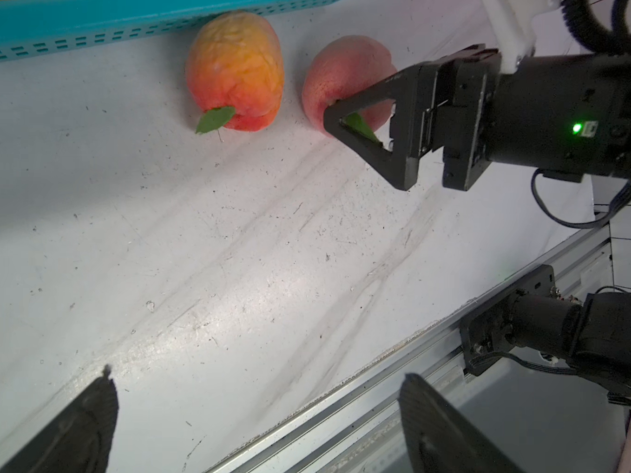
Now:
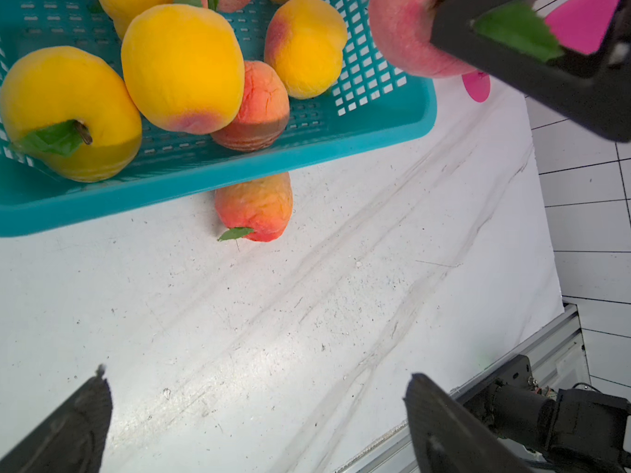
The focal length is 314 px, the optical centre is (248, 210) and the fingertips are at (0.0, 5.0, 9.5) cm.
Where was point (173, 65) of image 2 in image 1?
out of view
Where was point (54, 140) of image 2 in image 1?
out of view
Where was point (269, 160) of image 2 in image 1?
out of view
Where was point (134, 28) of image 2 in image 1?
out of view
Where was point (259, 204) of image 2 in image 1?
[239, 69]
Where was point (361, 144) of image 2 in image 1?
out of view
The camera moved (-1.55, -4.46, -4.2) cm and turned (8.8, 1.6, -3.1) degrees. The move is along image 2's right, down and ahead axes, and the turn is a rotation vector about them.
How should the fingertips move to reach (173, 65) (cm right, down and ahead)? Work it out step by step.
Match in image 1: out of view, so can't triangulate
Depth: about 17.6 cm
Right of the camera: about -4.2 cm
Down from the camera: about -7.7 cm
Offset = (right, down, depth) - fingertips = (-4.2, -7.7, 17.6) - (0.0, 5.0, 9.5) = (-4.2, -12.7, 8.1) cm
Between the fingers? no
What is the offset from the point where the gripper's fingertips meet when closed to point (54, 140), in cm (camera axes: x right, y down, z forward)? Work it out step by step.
Match in image 1: out of view, so can't triangulate
Depth: about 17.7 cm
Right of the camera: about -11.0 cm
Down from the camera: about -3.7 cm
Offset = (right, down, depth) - fingertips = (-11.0, -3.7, 17.7) - (0.0, 5.0, 9.5) = (-11.0, -8.7, 8.2) cm
Between the fingers? no
